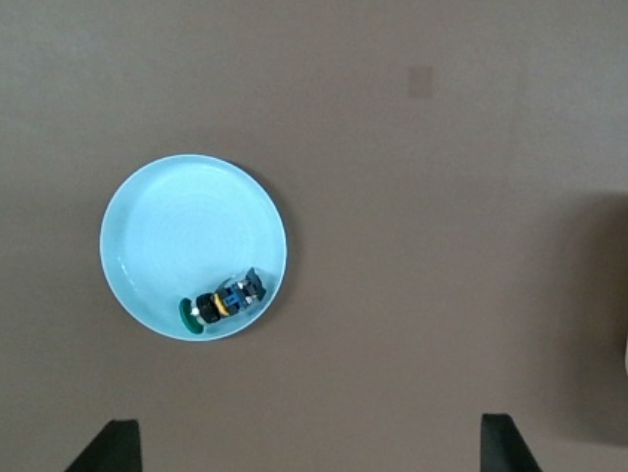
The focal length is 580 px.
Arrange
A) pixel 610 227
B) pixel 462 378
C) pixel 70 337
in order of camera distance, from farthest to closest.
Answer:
pixel 70 337 > pixel 462 378 > pixel 610 227

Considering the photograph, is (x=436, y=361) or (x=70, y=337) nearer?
(x=436, y=361)

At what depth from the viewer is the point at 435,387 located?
1.927ft

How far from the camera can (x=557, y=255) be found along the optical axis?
55.2 centimetres

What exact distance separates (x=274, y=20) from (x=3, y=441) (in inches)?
20.84

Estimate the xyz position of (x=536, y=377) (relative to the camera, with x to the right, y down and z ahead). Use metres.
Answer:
(0.225, 0.143, 0.574)

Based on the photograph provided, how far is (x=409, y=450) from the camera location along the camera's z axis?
602mm

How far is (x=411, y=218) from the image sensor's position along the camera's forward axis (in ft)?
1.844

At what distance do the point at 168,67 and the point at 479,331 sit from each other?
40.2 centimetres

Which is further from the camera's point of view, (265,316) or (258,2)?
(265,316)

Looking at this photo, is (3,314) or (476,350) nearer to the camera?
(476,350)

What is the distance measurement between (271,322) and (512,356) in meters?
0.246

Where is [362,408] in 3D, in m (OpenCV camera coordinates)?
(0.051, 0.177, 0.600)

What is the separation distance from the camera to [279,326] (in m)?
0.595

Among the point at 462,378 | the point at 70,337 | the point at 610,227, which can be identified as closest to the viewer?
the point at 610,227

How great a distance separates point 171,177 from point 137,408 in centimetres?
24.8

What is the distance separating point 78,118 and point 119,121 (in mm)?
43

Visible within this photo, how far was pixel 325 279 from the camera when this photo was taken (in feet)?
1.909

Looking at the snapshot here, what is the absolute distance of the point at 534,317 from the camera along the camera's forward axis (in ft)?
1.852

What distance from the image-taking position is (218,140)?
0.571 m

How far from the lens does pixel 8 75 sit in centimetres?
58.3

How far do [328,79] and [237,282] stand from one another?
0.697 feet

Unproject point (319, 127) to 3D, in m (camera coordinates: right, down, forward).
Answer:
(0.006, -0.106, 0.558)
